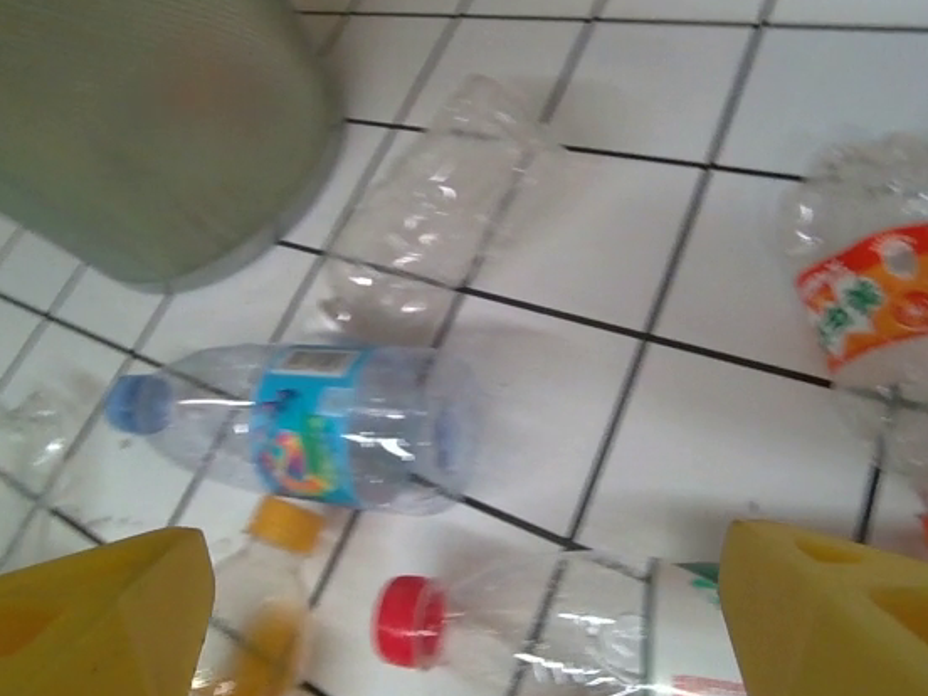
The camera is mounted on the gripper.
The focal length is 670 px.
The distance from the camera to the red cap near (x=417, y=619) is 0.241 m.
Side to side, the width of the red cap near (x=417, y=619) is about 0.027 m.
